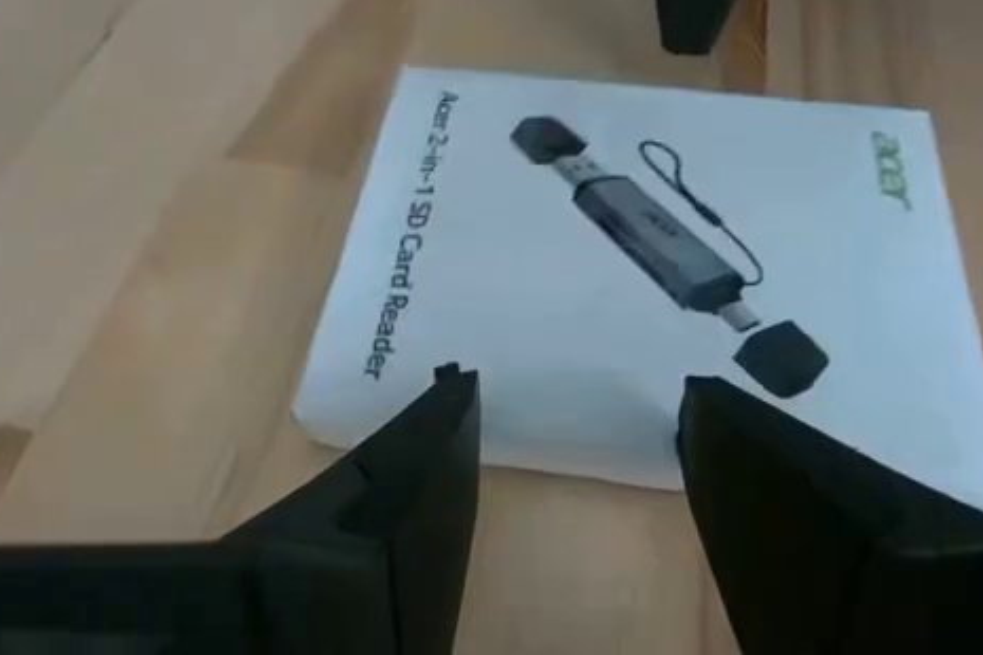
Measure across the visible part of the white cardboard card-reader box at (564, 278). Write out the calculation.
Physical span ≈ 12.1 cm
Edge pixels: (344, 259), (973, 316)
Apparent span = √((973 - 344)² + (316 - 259)²) = 632 px
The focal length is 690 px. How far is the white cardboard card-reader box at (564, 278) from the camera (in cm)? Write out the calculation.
Distance from the camera = focal length · physical span / apparent span = 690 · 12.1 / 632 = 13.2 cm
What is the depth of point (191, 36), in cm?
18.4
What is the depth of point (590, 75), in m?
0.173
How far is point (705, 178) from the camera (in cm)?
14.7
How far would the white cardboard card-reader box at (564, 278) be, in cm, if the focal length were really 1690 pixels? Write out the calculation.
Distance from the camera = focal length · physical span / apparent span = 1690 · 12.1 / 632 = 32.4 cm
